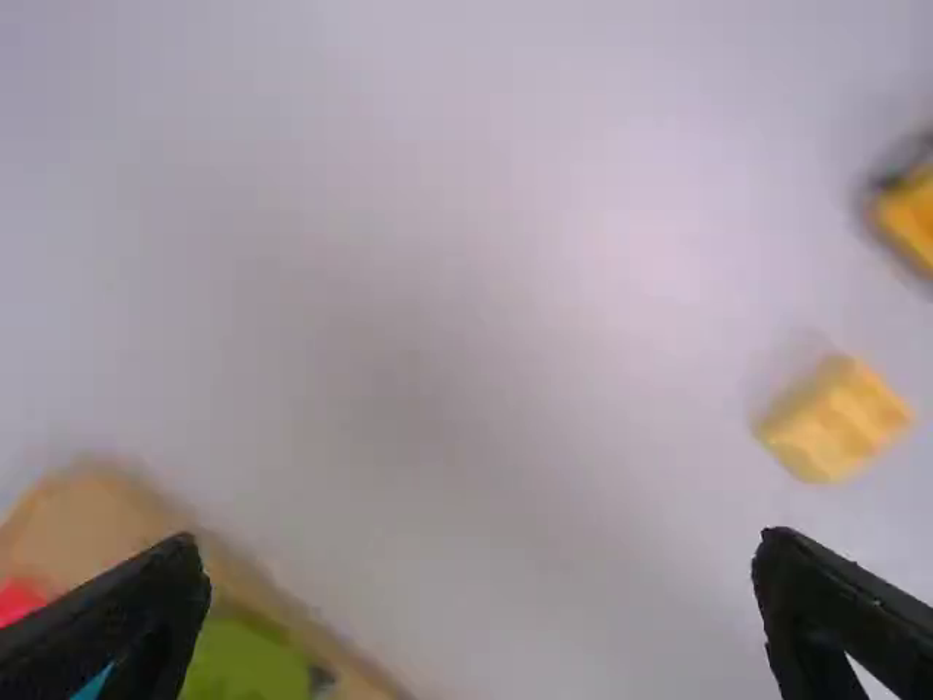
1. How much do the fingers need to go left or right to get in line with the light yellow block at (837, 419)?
Right by 0.153m.
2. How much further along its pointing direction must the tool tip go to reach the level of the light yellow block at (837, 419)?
0.135m.
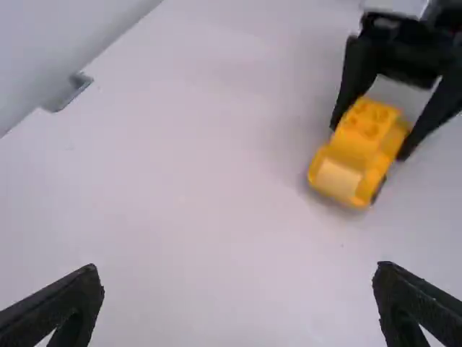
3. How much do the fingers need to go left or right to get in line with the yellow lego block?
Right by 0.085m.
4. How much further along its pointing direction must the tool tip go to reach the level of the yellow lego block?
0.125m.
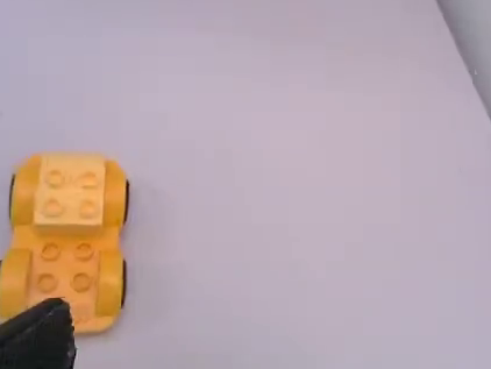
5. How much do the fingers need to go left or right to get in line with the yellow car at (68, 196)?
Left by 0.114m.
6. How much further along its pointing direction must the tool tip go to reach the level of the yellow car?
0.128m.
